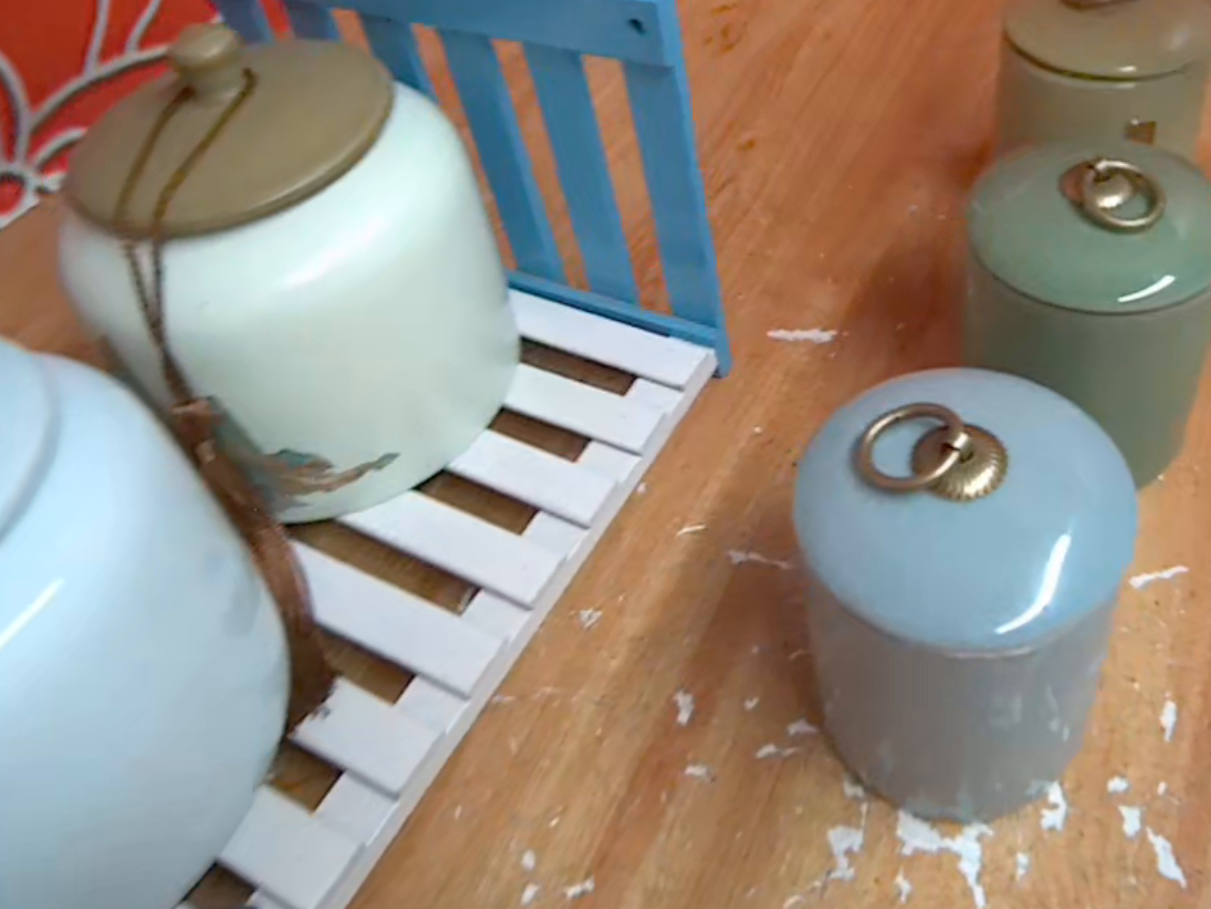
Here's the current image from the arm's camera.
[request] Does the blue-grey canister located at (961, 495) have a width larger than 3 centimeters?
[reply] Yes.
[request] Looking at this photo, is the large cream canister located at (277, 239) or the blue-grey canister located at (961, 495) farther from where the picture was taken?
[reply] The large cream canister.
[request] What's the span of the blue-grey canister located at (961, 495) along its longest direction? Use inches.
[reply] 4.2 inches.
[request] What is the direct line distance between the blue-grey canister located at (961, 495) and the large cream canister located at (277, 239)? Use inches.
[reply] 7.9 inches.
